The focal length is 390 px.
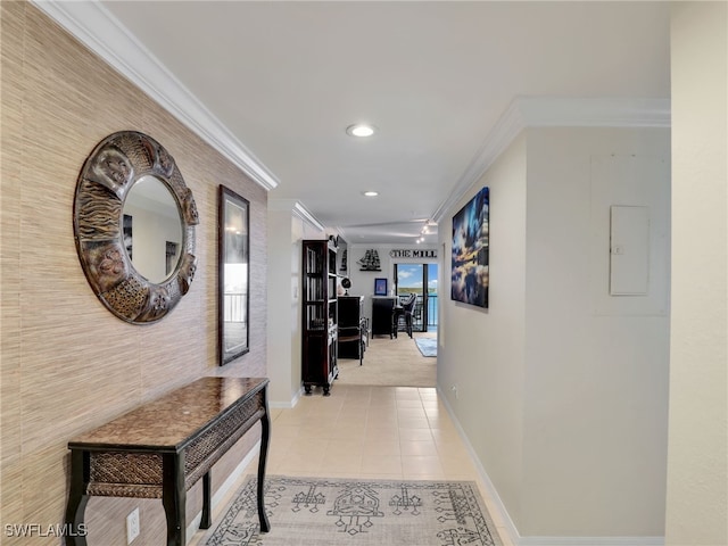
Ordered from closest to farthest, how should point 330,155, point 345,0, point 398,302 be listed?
1. point 345,0
2. point 330,155
3. point 398,302

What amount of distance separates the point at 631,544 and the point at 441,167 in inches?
104

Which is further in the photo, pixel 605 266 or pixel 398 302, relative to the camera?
pixel 398 302

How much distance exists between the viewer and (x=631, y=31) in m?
1.42

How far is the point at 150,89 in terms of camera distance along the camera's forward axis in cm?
174

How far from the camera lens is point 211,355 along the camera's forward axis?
242cm

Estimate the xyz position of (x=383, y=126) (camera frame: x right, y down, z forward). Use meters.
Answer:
(0.12, -0.87, 2.31)

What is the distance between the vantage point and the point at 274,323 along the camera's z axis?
4.49 m

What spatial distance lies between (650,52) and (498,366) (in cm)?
179

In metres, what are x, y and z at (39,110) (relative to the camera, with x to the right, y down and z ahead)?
(-1.01, -0.50, 1.21)

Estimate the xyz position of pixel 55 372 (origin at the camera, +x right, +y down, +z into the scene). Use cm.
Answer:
(-101, 33, 127)

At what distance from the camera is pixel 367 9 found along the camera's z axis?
4.35 ft

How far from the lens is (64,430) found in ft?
4.29

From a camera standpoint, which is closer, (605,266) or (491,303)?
(605,266)

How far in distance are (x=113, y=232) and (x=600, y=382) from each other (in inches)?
94.7

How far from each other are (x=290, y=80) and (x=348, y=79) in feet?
0.88

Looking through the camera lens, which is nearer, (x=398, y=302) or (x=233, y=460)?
(x=233, y=460)

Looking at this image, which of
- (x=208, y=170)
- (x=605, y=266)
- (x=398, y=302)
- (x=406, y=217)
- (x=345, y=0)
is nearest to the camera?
(x=345, y=0)

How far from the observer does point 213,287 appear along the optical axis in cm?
247

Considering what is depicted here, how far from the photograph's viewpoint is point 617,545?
2.05 metres

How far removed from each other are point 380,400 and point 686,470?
380 cm

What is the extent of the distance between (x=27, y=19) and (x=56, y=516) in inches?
62.1

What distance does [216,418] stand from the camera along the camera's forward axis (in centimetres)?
159
